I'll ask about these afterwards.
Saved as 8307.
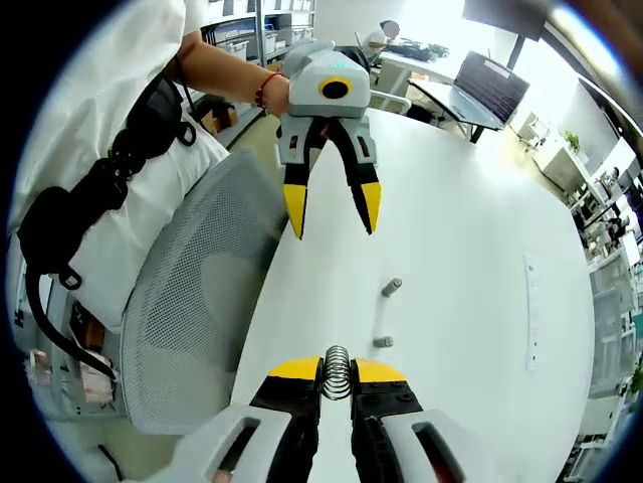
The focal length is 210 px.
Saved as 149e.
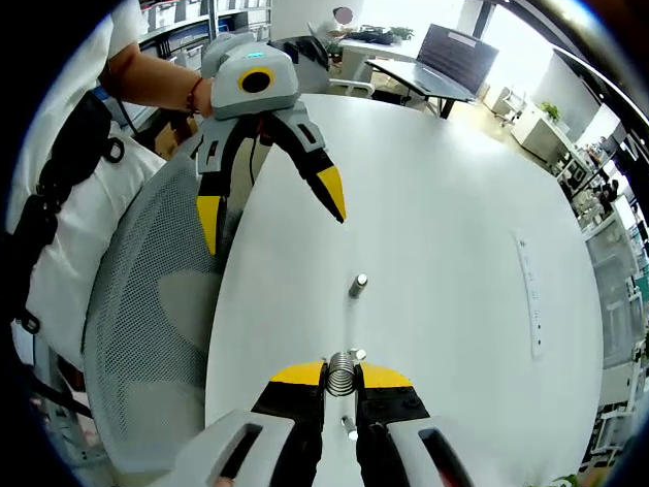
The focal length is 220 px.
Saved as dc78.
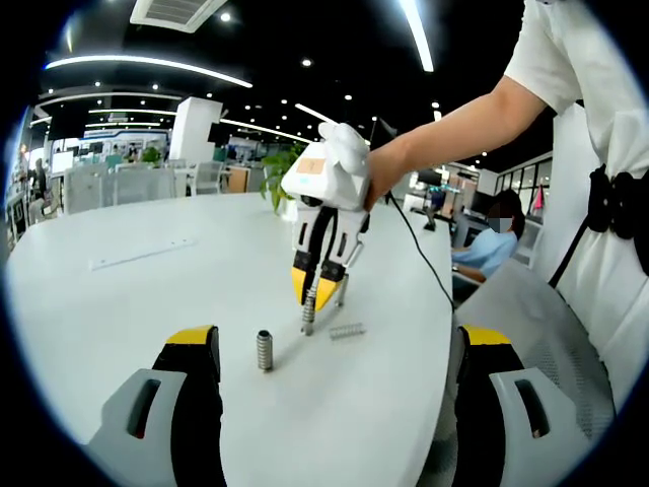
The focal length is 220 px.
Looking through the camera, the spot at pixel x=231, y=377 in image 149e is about 230 mm away.
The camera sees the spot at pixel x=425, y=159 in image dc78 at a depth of 238 mm.
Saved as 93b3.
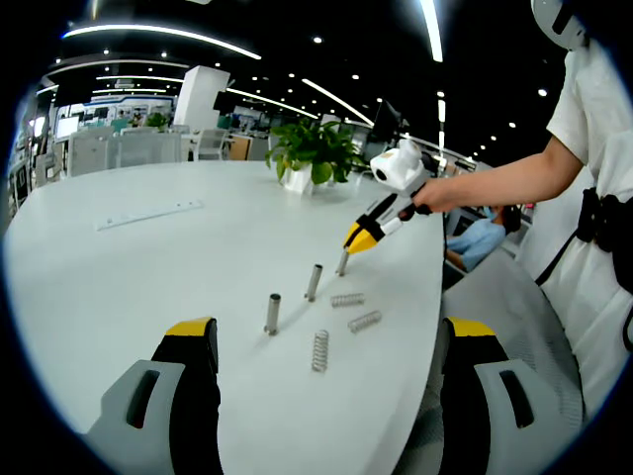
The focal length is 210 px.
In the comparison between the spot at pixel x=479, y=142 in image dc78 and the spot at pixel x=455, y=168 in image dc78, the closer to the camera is the spot at pixel x=479, y=142 in image dc78.
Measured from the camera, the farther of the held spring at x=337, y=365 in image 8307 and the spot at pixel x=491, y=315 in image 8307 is the spot at pixel x=491, y=315 in image 8307.
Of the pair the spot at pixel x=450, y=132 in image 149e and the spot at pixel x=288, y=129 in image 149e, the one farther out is the spot at pixel x=450, y=132 in image 149e.
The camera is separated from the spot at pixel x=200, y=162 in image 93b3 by 911 mm.
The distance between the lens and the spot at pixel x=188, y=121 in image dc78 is 3655 mm.
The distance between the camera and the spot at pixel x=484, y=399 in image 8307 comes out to 251 mm.
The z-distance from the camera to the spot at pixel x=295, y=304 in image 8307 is 316 mm.
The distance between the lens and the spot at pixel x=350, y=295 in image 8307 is 327 mm.
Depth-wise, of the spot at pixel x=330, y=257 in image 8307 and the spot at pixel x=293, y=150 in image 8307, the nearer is the spot at pixel x=293, y=150 in image 8307.
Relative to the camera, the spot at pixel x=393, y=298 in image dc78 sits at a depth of 409 mm.
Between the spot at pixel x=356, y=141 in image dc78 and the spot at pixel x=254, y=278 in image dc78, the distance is 315 mm.
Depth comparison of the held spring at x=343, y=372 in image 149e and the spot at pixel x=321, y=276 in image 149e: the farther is the spot at pixel x=321, y=276 in image 149e.
